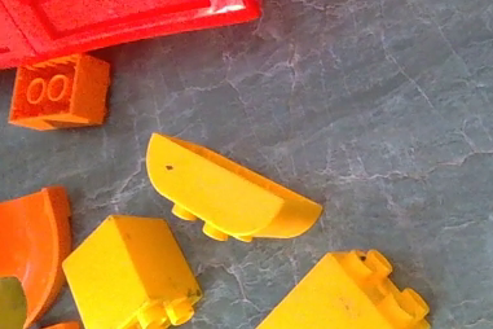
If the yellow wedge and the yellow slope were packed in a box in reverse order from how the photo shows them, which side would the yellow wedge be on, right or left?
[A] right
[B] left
B
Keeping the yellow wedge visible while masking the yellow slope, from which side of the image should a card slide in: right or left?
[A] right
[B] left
B
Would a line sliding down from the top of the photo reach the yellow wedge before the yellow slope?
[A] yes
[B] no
A
